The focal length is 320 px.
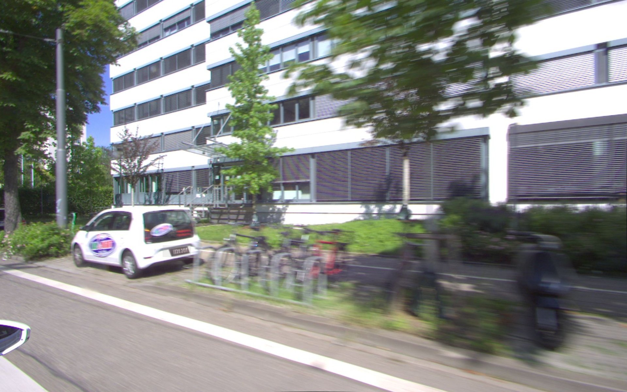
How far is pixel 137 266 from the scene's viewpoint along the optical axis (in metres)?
6.67

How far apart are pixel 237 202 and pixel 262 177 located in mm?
6492

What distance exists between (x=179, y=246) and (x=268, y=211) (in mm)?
11773

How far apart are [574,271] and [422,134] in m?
5.01

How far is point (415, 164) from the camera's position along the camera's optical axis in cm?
1480

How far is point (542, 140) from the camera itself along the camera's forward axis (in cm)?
1330

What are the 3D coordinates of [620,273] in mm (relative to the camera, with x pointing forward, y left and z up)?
(6156, -5881, -1323)

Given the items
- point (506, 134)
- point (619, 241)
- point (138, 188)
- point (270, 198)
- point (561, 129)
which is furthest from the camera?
point (138, 188)

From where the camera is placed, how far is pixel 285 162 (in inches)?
742

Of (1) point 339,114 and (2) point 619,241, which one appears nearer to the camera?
(1) point 339,114

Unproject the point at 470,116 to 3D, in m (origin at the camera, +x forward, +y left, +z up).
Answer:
(4.07, -1.99, 1.05)

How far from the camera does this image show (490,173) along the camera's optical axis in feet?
45.1

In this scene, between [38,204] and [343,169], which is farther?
[38,204]

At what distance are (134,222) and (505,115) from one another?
7197 mm

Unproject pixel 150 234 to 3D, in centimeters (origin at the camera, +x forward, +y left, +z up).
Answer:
(688, 351, -67)

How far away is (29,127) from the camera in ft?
36.2

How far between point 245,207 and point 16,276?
43.7ft

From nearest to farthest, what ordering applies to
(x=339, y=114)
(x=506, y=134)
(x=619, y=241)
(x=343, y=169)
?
(x=339, y=114) → (x=619, y=241) → (x=506, y=134) → (x=343, y=169)

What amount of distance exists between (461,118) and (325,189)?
13.3m

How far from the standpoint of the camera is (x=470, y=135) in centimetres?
1317

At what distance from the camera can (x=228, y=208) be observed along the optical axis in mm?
19373

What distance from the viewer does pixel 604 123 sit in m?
12.2

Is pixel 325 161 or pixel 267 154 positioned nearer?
pixel 267 154
